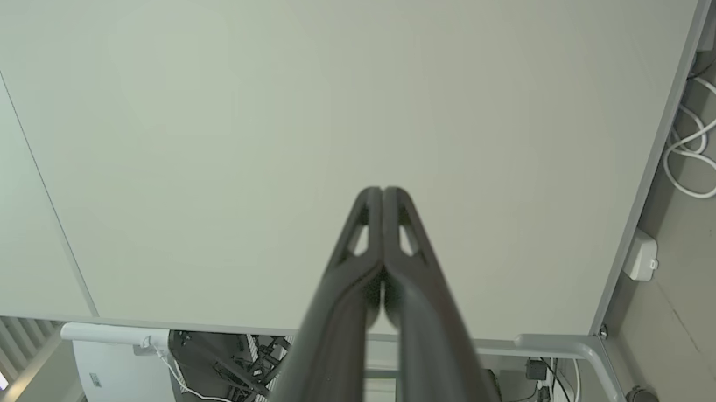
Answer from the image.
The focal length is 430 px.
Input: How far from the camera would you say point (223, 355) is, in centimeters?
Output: around 143.8 centimeters
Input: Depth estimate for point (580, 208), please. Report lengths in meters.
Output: around 0.792 meters
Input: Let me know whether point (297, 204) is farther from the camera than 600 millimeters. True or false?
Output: true
